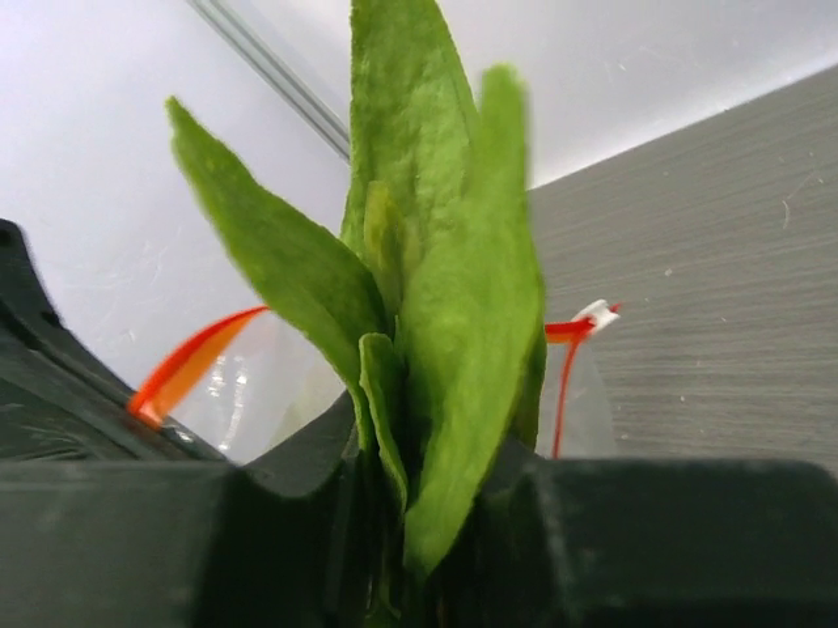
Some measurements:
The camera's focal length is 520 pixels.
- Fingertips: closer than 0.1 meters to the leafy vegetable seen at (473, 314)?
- yes
